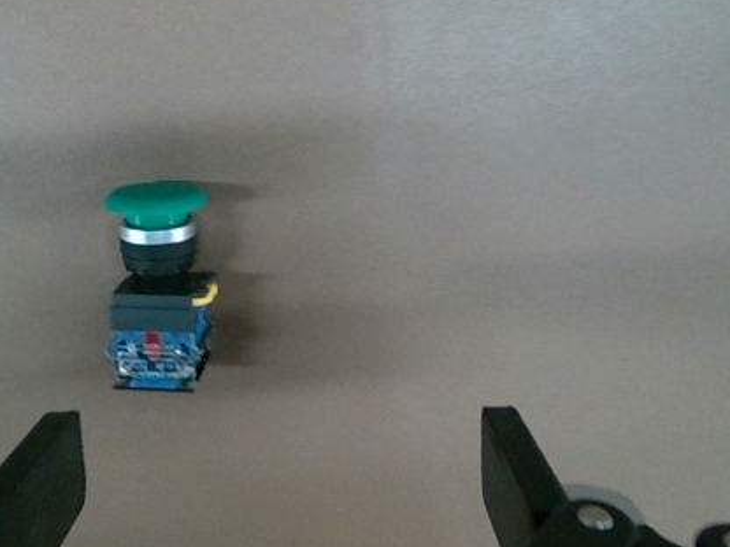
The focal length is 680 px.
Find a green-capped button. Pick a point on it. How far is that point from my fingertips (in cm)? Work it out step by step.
Where the fingertips would meet: pixel (282, 421), depth ≈ 16.4 cm
Green-capped button: pixel (157, 206), depth ≈ 24.9 cm
Forward = object depth − fingertip depth = 24.9 − 16.4 = 8.5 cm
Right of the fingertips ≈ -5.1 cm
Down from the fingertips ≈ -4.8 cm
Distance = √(forward² + right² + down²) = √(8.5² + (-5.1)² + (-4.8)²) = 11.0 cm
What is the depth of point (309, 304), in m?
0.284
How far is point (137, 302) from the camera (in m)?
0.258
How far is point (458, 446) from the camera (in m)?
0.289
